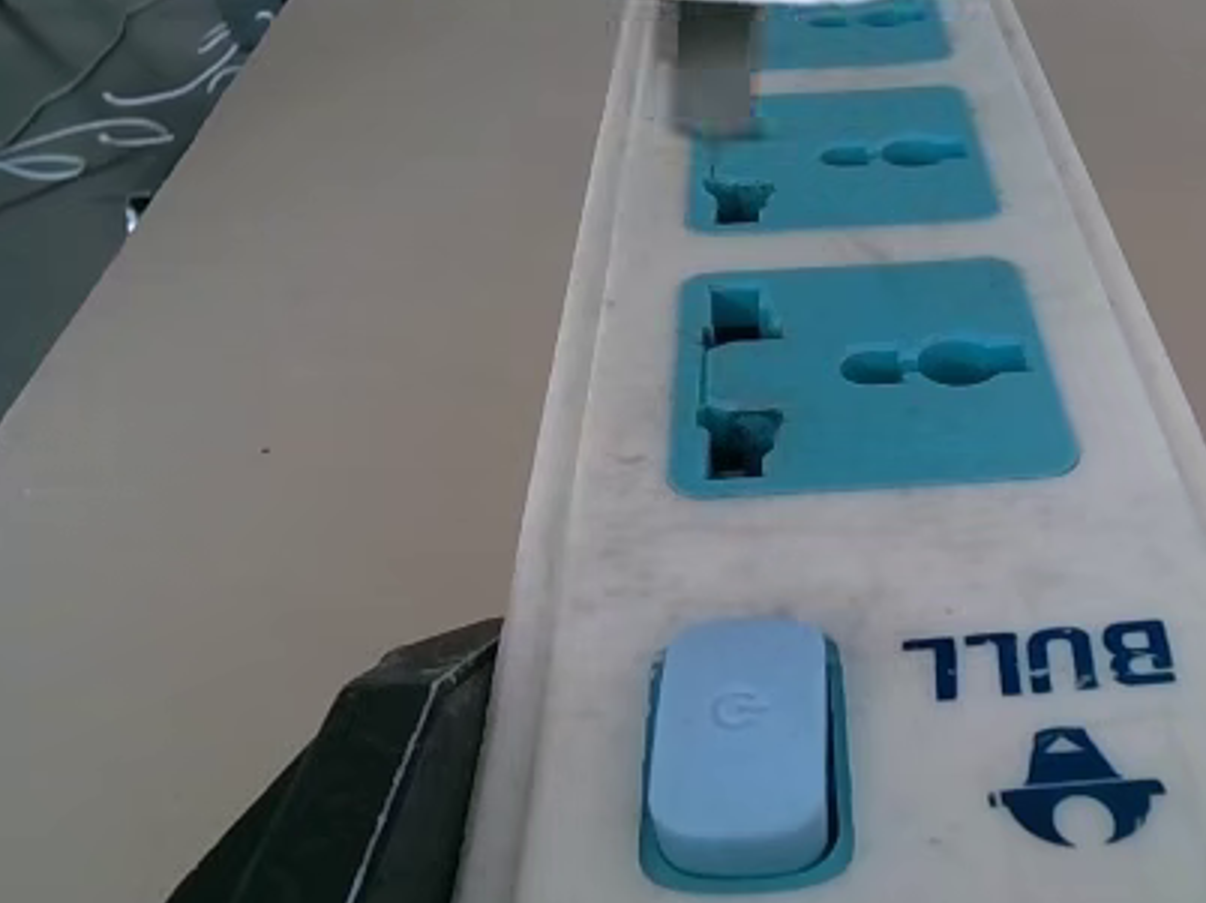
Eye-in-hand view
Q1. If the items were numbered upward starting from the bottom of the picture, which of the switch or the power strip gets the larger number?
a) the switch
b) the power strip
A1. b)

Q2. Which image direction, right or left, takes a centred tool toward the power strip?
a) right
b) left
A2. a)

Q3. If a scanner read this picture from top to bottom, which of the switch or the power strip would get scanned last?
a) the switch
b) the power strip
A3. a)

